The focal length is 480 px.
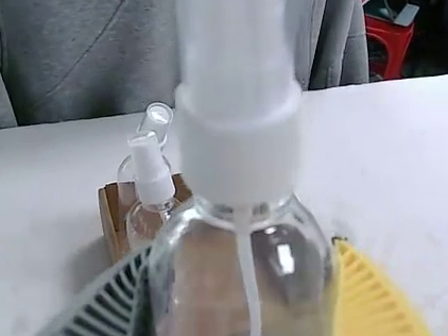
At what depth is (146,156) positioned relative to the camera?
0.284 m

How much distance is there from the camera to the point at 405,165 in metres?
0.537

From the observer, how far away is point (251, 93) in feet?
0.261

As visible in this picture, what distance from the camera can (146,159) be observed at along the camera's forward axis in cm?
28.5

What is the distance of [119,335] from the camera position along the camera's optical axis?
0.292ft

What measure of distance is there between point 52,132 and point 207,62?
1.604 feet

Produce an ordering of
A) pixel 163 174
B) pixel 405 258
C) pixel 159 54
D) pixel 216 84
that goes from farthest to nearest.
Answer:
pixel 159 54, pixel 405 258, pixel 163 174, pixel 216 84

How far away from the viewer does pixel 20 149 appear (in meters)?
0.502

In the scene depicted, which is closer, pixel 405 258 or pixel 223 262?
pixel 223 262

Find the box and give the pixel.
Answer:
[112,216]

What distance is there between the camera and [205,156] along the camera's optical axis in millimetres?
87

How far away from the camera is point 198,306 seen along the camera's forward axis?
99mm

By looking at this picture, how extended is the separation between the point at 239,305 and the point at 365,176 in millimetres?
445

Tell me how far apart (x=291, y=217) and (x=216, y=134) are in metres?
0.027

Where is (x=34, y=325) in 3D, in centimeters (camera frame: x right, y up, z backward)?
(-13.6, -11.3, -34.9)

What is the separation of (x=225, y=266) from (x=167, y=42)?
46.0 cm

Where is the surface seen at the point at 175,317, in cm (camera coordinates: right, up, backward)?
(-1.0, -3.1, -10.1)

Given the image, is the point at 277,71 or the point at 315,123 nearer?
the point at 277,71
